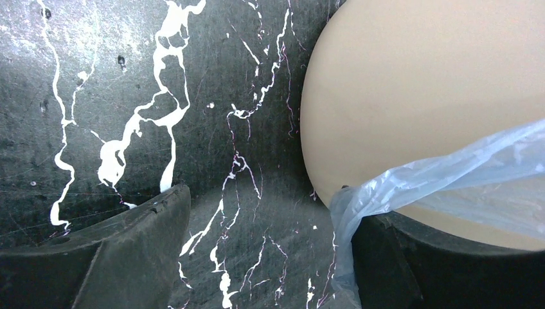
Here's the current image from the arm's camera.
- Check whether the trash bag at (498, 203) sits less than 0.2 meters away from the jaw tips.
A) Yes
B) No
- A
